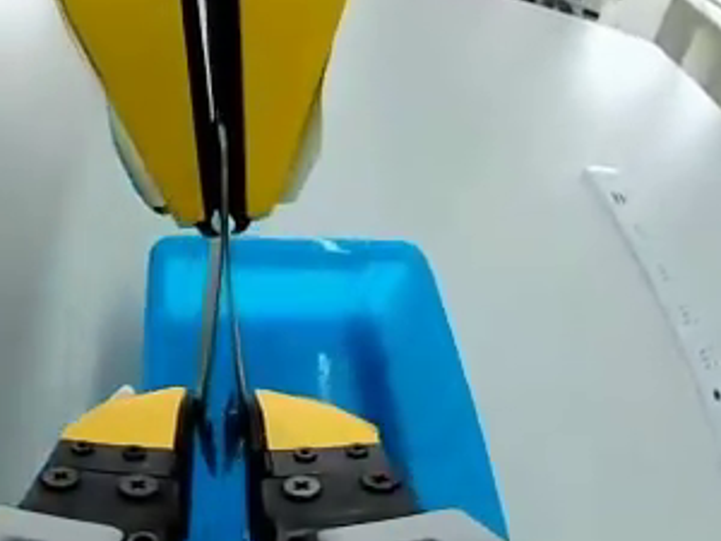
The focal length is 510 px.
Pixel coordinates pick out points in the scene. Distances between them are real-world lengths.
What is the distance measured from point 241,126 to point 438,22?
0.591m

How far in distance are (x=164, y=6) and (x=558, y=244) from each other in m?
0.351

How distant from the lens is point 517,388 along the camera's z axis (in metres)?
0.272

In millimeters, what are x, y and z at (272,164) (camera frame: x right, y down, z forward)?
(-12, -14, 67)

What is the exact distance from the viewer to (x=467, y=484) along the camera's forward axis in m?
0.184

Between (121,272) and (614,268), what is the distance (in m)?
0.344

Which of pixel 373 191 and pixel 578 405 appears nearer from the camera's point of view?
pixel 578 405

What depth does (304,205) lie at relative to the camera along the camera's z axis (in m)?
0.308

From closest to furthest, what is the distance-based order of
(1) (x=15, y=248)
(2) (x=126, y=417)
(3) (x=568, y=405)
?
(2) (x=126, y=417), (1) (x=15, y=248), (3) (x=568, y=405)

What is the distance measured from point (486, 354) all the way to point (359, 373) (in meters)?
0.079

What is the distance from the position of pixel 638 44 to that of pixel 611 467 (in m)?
0.903

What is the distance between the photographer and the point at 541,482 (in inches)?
9.43

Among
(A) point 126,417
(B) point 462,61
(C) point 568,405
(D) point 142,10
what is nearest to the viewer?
(D) point 142,10

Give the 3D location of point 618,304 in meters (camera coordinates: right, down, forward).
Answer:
(0.192, 0.033, 0.341)

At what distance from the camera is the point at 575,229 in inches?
14.89

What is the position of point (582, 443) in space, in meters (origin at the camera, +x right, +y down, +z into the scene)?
(0.131, 0.102, 0.260)

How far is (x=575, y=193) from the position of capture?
1.352 ft

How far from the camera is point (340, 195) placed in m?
0.323

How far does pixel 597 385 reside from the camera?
0.289m

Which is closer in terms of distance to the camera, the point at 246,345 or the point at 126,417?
the point at 126,417

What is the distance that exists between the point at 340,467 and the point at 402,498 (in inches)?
0.58

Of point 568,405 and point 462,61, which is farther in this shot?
point 462,61

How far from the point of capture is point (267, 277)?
22.5 cm
